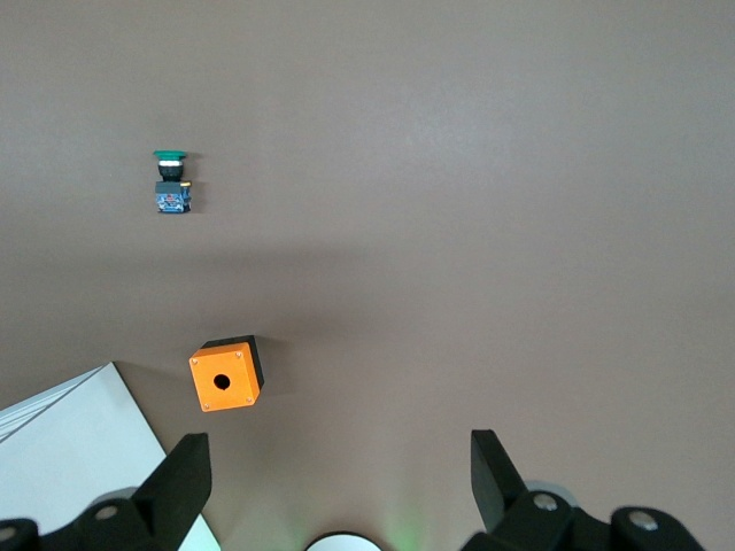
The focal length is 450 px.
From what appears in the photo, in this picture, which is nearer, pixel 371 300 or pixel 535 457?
pixel 371 300

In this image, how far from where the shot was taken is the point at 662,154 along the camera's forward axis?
58.2cm

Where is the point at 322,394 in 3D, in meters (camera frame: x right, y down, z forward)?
(-0.070, 0.172, 0.652)

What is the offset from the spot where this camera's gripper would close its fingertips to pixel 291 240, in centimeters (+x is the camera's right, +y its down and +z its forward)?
(-9.6, -11.0, 44.0)

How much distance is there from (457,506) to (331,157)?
0.563 meters

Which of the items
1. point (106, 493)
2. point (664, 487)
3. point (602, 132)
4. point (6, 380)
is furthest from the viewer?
point (664, 487)

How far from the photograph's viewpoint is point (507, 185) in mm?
590

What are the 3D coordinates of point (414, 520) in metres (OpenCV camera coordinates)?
(0.070, 0.386, 0.700)

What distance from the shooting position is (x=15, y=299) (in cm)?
61.6

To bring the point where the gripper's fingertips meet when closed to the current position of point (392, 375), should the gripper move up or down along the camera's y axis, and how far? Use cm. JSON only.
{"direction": "down", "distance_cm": 8.4}

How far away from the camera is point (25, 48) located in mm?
550

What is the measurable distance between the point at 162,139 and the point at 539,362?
0.602m

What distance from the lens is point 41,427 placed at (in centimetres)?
47.5

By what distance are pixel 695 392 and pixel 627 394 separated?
101 mm

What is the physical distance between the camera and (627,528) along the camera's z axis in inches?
3.67

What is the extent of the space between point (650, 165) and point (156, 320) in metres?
0.707

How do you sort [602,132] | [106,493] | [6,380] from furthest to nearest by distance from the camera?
[6,380]
[602,132]
[106,493]

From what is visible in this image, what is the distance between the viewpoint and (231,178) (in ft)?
1.921

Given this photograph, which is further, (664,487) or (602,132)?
(664,487)

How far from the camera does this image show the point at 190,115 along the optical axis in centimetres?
56.8

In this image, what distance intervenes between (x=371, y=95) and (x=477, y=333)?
35.3cm

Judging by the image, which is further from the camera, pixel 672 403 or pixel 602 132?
pixel 672 403

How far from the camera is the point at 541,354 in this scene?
64.1cm

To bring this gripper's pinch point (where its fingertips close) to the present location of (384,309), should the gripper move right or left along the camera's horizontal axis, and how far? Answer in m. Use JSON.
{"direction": "right", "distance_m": 0.030}

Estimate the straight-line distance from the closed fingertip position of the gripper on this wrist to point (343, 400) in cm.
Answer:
50.6

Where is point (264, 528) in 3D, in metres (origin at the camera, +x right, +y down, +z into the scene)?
(-0.168, 0.400, 0.702)

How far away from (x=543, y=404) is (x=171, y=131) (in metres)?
0.645
